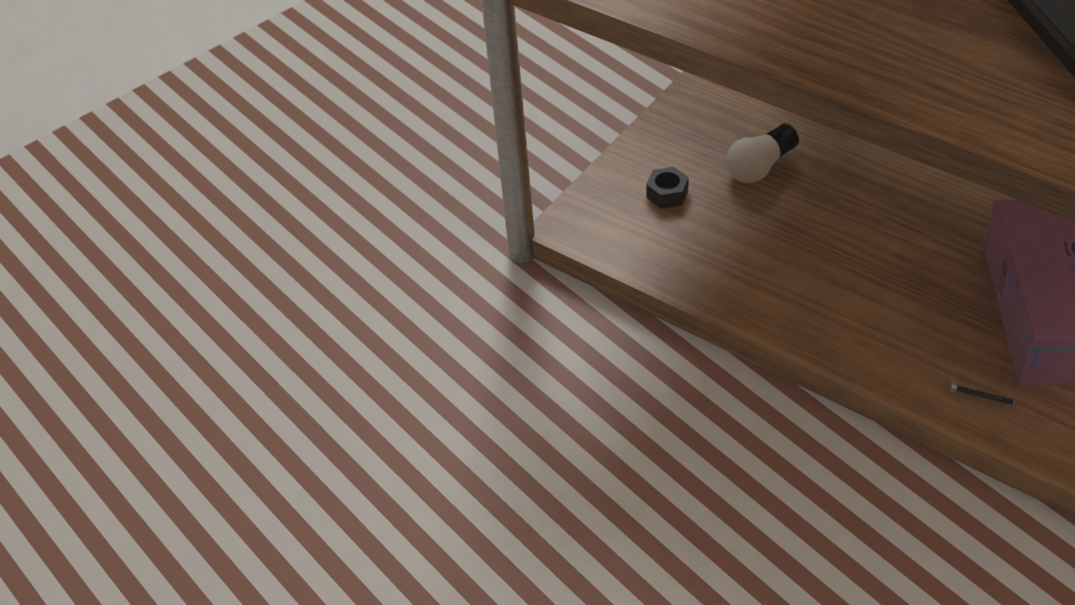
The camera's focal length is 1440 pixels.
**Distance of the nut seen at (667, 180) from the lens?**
0.619 metres.

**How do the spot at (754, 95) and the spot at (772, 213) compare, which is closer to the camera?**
The spot at (754, 95).

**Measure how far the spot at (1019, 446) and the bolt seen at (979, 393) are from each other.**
0.025 metres.

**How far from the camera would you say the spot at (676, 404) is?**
0.557 metres.

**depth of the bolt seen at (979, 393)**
0.531 metres.

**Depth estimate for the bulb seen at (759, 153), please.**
0.607 metres.

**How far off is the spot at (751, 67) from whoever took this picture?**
0.466 metres.

